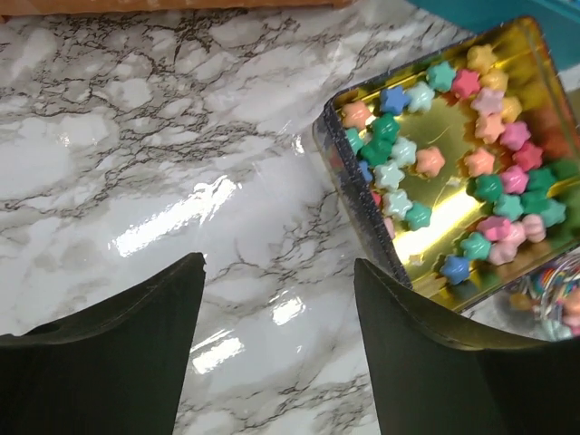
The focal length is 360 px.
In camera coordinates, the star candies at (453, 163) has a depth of 29 centimeters.
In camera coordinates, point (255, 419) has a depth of 28 centimeters.
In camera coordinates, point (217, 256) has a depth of 27 centimeters.
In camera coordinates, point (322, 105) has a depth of 28 centimeters.
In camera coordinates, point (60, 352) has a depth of 6 centimeters.
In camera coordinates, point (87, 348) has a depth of 7 centimeters.
